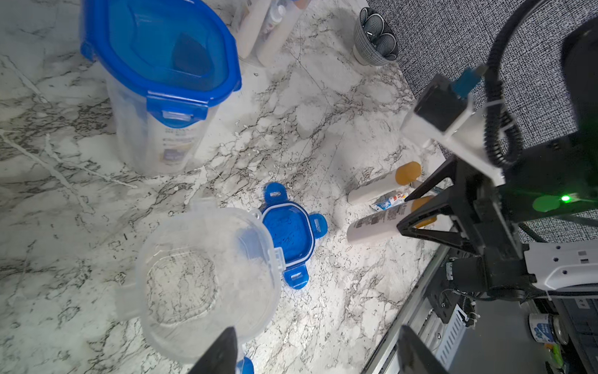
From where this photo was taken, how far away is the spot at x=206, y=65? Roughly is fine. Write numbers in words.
seventeen centimetres
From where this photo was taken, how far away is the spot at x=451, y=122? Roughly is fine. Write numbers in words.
seventeen centimetres
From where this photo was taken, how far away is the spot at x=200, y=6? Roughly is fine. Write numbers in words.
eighteen centimetres
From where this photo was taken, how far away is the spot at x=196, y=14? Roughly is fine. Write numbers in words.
eighteen centimetres
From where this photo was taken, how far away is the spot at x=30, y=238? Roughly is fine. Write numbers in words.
twenty centimetres
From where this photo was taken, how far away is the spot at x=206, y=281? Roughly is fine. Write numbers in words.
twenty-six centimetres
